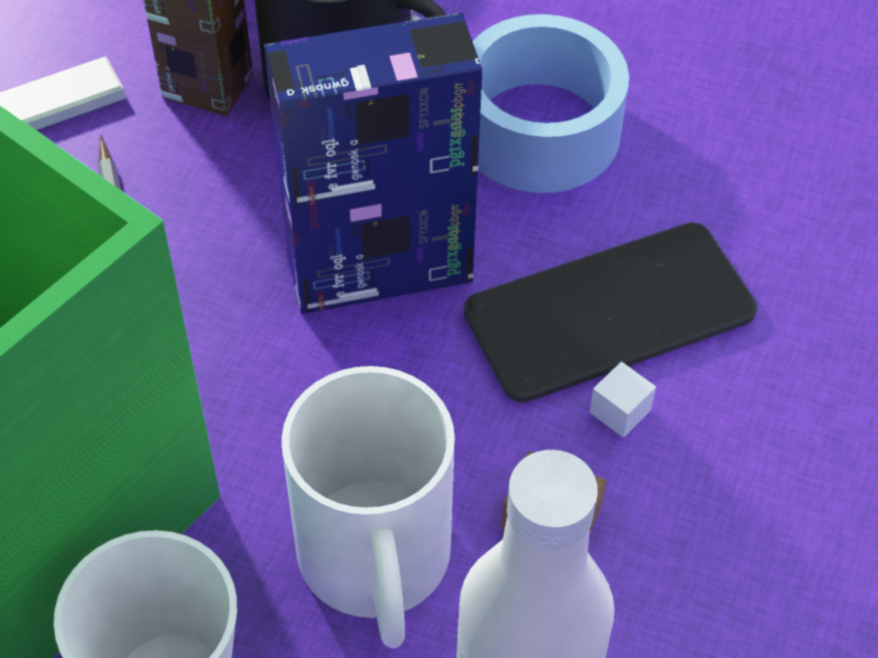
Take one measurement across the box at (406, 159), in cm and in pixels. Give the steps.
Actual size ≈ 9.9 cm
Edge pixels: (279, 174), (478, 152)
Apparent size = √((478 − 279)² + (174 − 152)²) = 200 px
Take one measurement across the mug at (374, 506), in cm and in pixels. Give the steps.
Actual size ≈ 7.3 cm
Edge pixels: (290, 504), (451, 509)
Apparent size = √((451 − 290)² + (509 − 504)²) = 161 px
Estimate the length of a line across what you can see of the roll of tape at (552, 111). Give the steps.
Actual size ≈ 10.6 cm
Edge pixels: (549, 15), (556, 191)
Apparent size = √((556 − 549)² + (191 − 15)²) = 176 px
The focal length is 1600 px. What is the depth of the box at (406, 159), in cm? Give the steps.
Distance from the camera = focal length × actual size / apparent size = 1600 × 9.9 / 200 = 79.2 cm
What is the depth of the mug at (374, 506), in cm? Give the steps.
Distance from the camera = focal length × actual size / apparent size = 1600 × 7.3 / 161 = 72.5 cm
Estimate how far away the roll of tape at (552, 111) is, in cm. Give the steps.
Distance from the camera = focal length × actual size / apparent size = 1600 × 10.6 / 176 = 96.4 cm
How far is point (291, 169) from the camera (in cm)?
77.0
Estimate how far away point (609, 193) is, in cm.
92.0
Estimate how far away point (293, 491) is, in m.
0.704
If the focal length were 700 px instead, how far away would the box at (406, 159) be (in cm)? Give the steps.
Distance from the camera = focal length × actual size / apparent size = 700 × 9.9 / 200 = 34.6 cm
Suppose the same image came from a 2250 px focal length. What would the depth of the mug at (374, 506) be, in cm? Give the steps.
Distance from the camera = focal length × actual size / apparent size = 2250 × 7.3 / 161 = 102.0 cm
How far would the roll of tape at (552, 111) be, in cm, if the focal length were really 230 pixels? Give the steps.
Distance from the camera = focal length × actual size / apparent size = 230 × 10.6 / 176 = 13.9 cm
